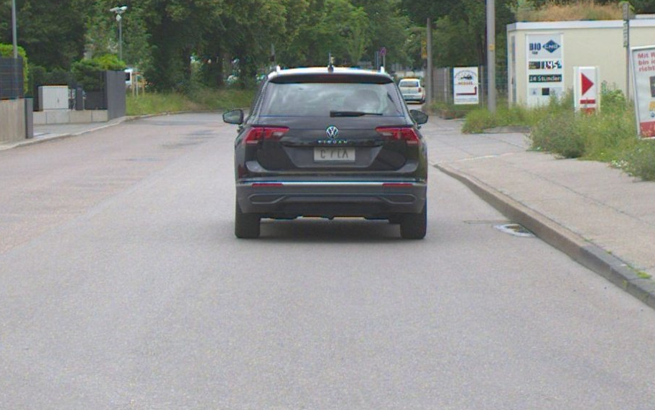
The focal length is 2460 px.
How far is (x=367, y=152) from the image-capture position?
21.9 meters

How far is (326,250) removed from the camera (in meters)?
21.2

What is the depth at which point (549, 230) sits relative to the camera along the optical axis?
24.6 m

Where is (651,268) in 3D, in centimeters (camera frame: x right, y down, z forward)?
(238, 46, 1811)

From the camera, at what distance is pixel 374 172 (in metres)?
22.0

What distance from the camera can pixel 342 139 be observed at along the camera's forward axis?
2190cm

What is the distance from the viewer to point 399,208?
72.2 ft

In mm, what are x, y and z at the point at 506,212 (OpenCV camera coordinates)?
(2014, 80, 27736)

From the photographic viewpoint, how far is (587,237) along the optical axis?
2148 cm

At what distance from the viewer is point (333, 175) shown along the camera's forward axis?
21605mm

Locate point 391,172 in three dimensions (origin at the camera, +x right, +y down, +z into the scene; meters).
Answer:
(0.57, -0.29, 21.97)

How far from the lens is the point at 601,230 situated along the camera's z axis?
22282mm

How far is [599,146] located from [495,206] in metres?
10.2
